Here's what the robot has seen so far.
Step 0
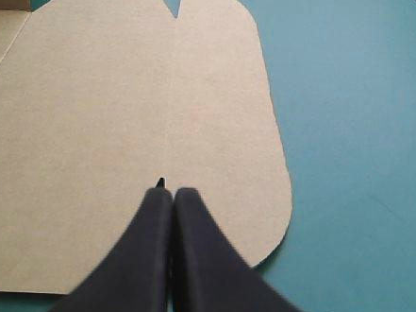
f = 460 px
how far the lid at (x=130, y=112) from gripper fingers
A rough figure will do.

30 cm

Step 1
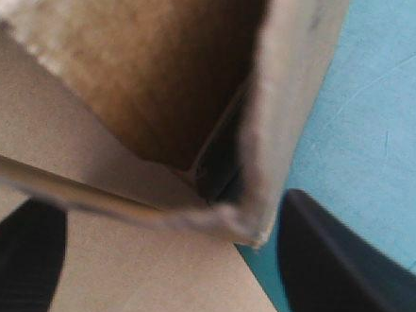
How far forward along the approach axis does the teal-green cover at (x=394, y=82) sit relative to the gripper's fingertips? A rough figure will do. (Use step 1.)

12 cm

